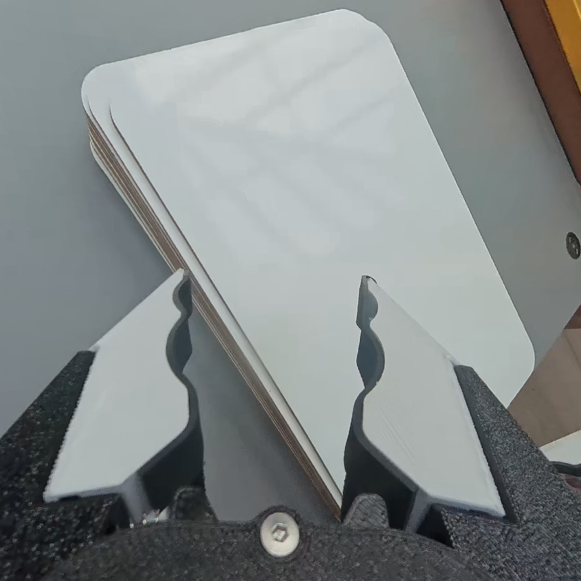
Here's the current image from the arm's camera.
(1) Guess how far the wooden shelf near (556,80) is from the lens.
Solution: 466 mm
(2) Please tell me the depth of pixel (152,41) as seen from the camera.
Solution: 231 mm
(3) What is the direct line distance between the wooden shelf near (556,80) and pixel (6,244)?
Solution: 606 mm
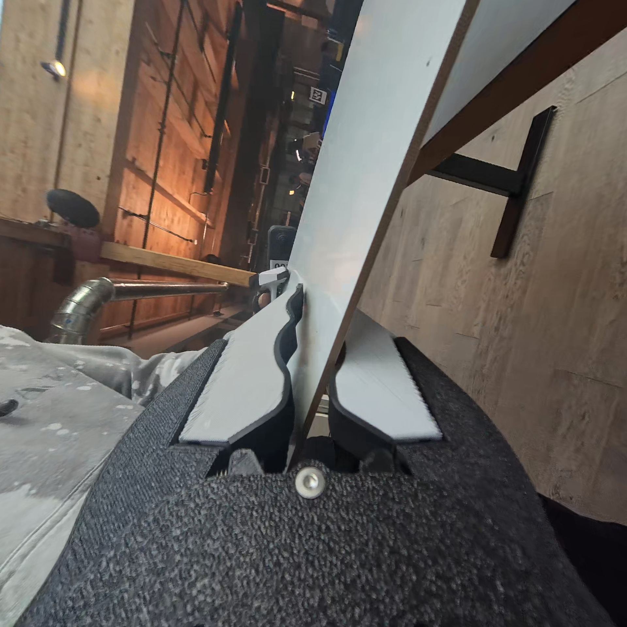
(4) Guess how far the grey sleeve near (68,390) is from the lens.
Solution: 329 mm
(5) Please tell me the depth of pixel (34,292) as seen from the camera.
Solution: 2797 mm
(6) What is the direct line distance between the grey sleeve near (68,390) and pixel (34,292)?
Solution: 3639 mm
